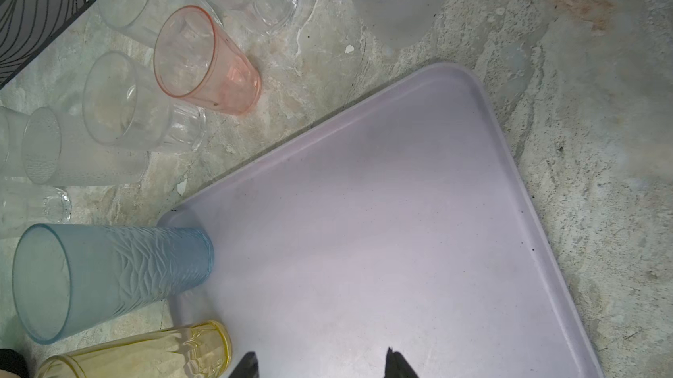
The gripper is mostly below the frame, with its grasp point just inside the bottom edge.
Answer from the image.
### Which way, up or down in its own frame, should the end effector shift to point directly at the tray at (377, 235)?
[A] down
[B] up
[A]

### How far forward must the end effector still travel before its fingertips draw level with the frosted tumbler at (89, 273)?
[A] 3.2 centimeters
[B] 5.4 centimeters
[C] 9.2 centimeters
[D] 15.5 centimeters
[C]

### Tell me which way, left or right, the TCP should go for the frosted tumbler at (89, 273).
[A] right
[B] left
[B]

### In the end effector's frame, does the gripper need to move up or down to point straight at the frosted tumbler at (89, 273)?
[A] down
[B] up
[A]

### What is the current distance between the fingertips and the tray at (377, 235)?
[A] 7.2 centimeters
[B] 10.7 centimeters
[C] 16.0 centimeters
[C]

